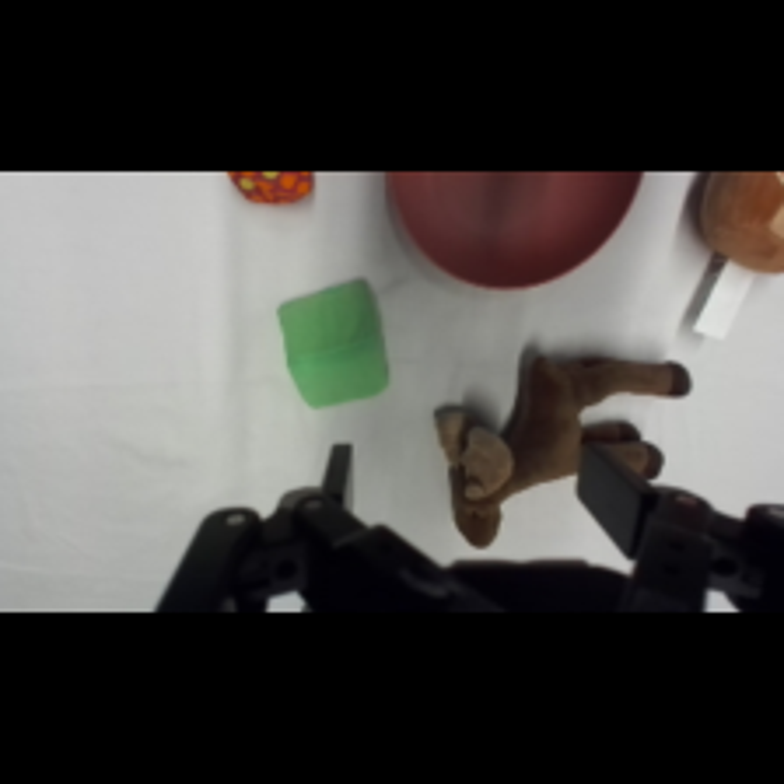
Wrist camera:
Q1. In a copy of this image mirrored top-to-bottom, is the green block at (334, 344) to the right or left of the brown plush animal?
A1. left

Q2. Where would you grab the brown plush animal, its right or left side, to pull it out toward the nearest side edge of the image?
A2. right

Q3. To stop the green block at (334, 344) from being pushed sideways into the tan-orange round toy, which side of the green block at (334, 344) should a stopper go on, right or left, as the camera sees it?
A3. right

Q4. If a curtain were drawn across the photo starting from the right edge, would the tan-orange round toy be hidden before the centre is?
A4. yes

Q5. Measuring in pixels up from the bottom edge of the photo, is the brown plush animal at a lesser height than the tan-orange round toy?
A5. yes

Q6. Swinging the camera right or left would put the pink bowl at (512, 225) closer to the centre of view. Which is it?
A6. right

